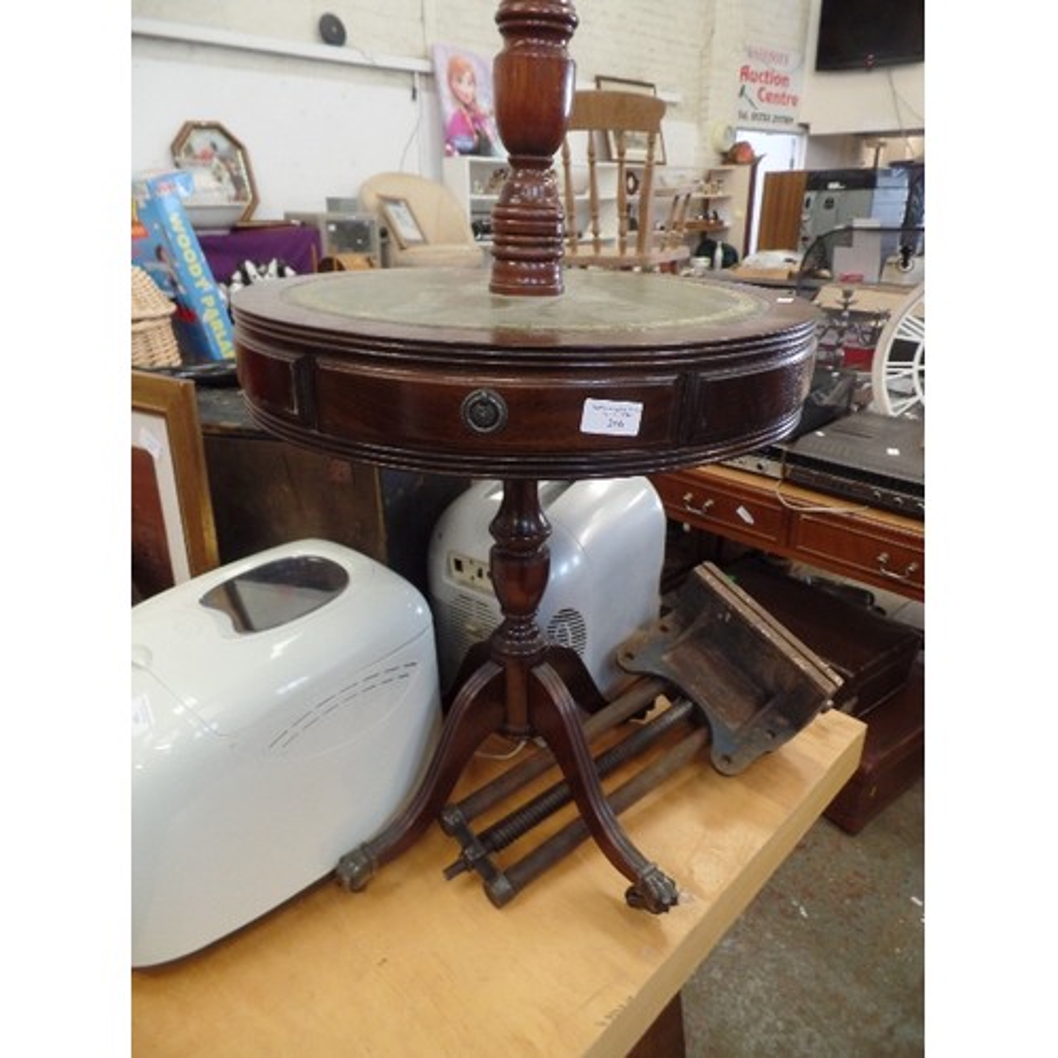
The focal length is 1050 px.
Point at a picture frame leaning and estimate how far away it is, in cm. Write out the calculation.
Position in the image: (219, 159)
Opposite edges: (183, 125), (257, 206)
Size in the image = √((257 − 183)² + (206 − 125)²) = 110 px
Real size ≈ 34.6 cm
Distance from the camera = focal length × real size ÷ size in the image = 1050 × 34.6 ÷ 110 = 330.3 cm
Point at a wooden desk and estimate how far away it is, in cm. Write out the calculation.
Position in the image: (800, 525)
Opposite edges: (652, 479), (923, 563)
Size in the image = √((923 − 652)² + (563 − 479)²) = 284 px
Real size ≈ 53.3 cm
Distance from the camera = focal length × real size ÷ size in the image = 1050 × 53.3 ÷ 284 = 197.1 cm
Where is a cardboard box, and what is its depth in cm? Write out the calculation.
Position in the image: (180, 265)
Opposite edges: (147, 176), (214, 358)
Size in the image = √((214 − 147)² + (358 − 176)²) = 194 px
Real size ≈ 35.2 cm
Distance from the camera = focal length × real size ÷ size in the image = 1050 × 35.2 ÷ 194 = 190.5 cm
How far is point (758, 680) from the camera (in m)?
1.43
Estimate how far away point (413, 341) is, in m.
0.96
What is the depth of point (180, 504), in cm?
144.8
